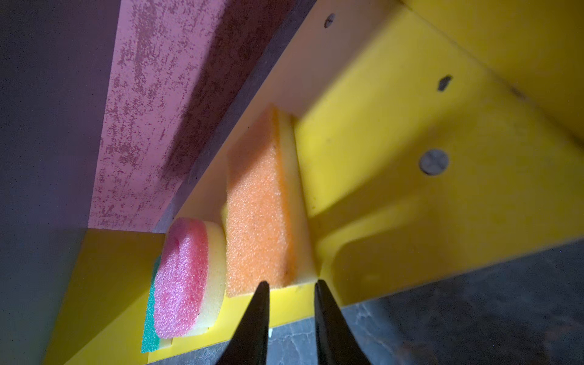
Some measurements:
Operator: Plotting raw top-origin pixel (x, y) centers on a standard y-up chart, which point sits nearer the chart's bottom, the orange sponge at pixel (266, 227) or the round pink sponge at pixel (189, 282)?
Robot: the orange sponge
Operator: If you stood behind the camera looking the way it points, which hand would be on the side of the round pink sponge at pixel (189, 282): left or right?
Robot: left
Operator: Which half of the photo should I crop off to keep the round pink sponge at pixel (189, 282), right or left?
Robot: right
